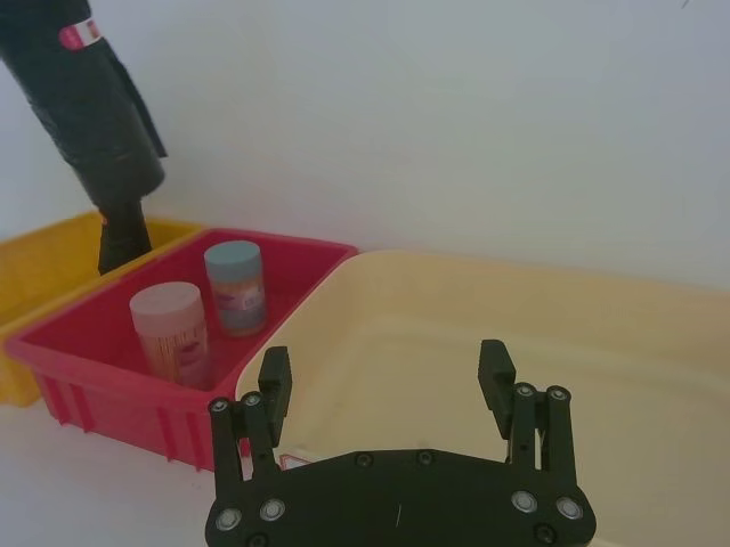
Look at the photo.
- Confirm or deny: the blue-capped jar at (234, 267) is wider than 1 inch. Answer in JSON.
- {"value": true}
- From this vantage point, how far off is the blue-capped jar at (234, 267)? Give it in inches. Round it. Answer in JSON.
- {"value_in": 15}
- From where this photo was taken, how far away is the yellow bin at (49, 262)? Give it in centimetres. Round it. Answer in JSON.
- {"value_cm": 50}
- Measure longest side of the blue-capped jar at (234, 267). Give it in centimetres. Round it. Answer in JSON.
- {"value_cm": 9}
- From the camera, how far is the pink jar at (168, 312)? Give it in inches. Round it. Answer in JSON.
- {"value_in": 12}
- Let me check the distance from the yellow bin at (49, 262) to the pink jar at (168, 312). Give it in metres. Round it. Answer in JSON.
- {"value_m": 0.29}
